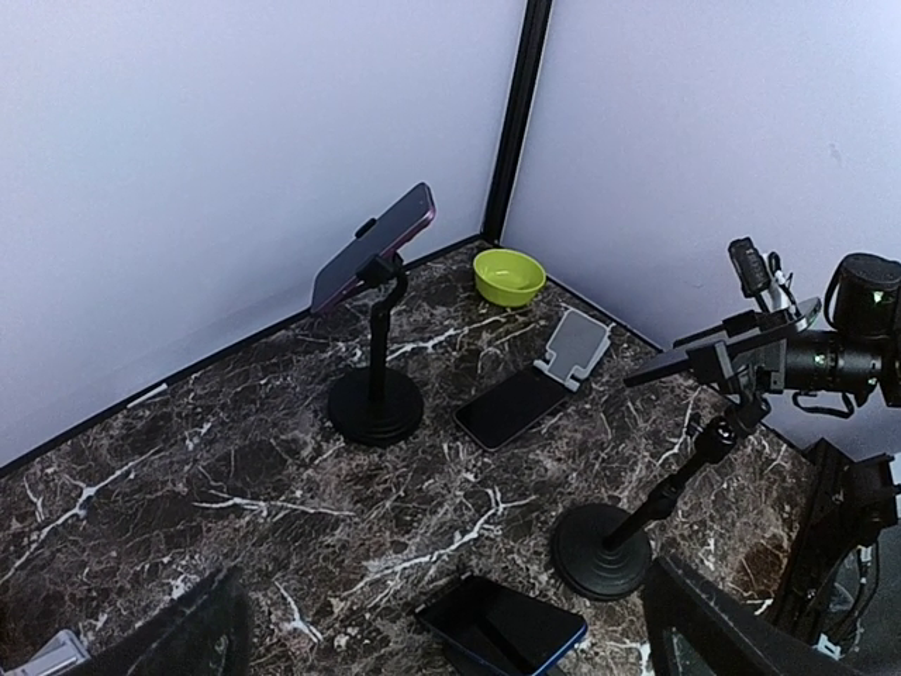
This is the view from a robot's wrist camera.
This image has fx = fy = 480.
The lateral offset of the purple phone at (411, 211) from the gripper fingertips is 0.028 m to the left.
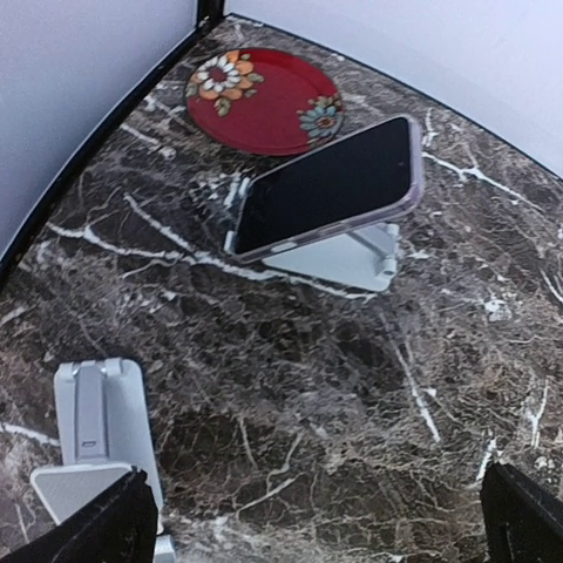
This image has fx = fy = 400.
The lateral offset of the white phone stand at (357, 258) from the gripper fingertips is 0.033 m to the right.
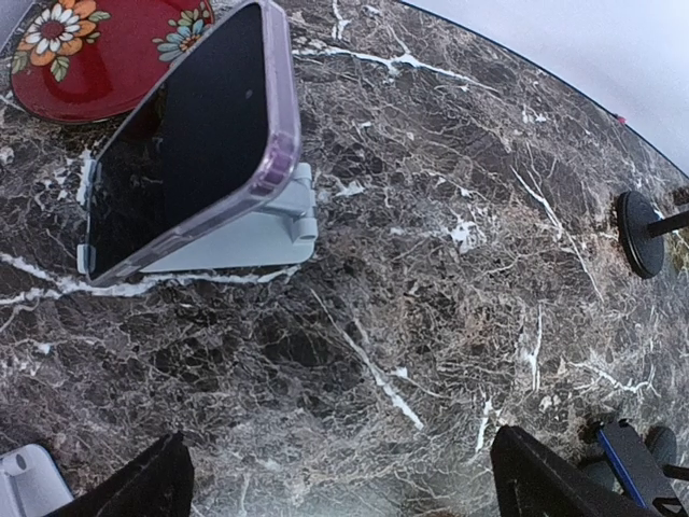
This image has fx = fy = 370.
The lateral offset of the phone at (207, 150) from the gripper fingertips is 0.040 m to the left.
